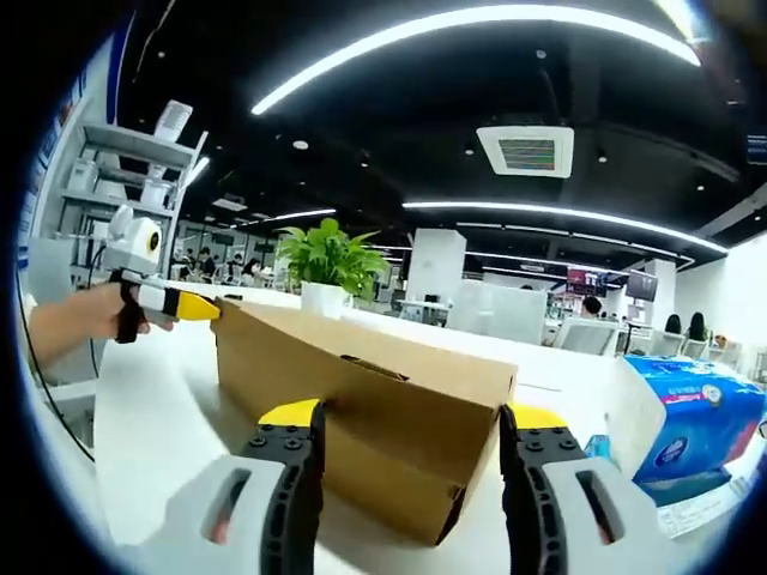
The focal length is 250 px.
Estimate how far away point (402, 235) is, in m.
5.175
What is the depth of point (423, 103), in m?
1.947
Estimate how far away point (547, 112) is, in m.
1.597
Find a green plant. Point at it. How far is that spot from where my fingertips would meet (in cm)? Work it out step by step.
Where the fingertips would meet: at (424, 394), depth: about 12.8 cm
Green plant: at (324, 256), depth: about 71.6 cm
Ahead = object depth - fingertip depth = 71.6 - 12.8 = 58.8 cm
Right of the fingertips: about -24.6 cm
Down from the fingertips: about -15.9 cm
Straight-line distance = sqrt(ahead^2 + right^2 + down^2) = sqrt(58.8^2 + (-24.6)^2 + (-15.9)^2) = 65.7 cm
